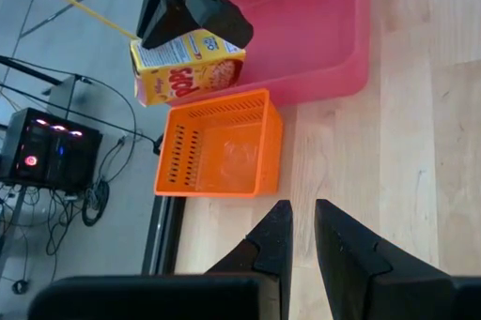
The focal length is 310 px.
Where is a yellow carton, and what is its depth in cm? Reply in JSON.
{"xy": [191, 68], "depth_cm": 33.1}
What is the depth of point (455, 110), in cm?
26.4
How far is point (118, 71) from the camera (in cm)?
235.7
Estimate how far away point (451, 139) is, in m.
0.260
